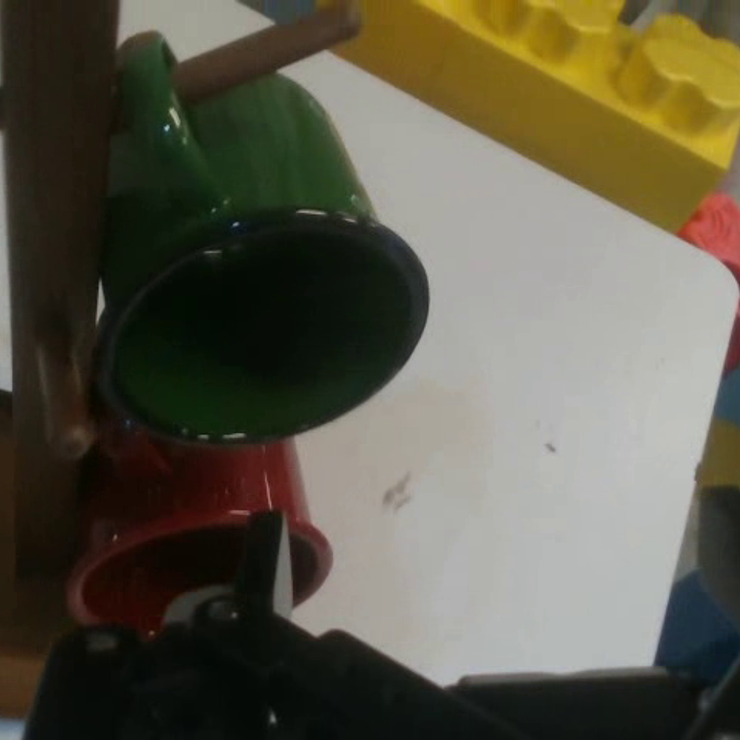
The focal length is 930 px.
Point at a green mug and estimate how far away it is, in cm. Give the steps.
Pixel: (267, 307)
Edge pixels: (249, 441), (284, 79)
Size in the image = sqrt((284 - 249)**2 + (441 - 79)**2) = 364 px
Actual size ~ 10.3 cm
Depth = focal length * actual size / size in the image = 930 * 10.3 / 364 = 26.3 cm
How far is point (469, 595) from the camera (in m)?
0.458
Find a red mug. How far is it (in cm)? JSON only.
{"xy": [168, 504], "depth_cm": 30.9}
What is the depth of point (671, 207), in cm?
91.0
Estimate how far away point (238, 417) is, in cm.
26.7
